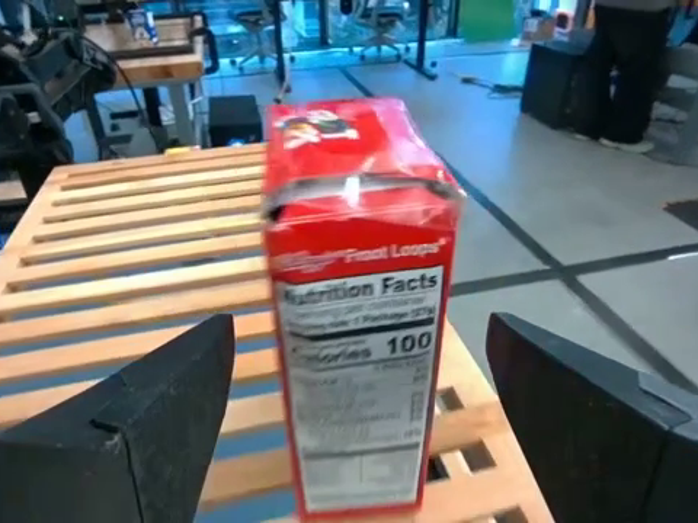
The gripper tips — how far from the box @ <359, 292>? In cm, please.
1.9 centimetres

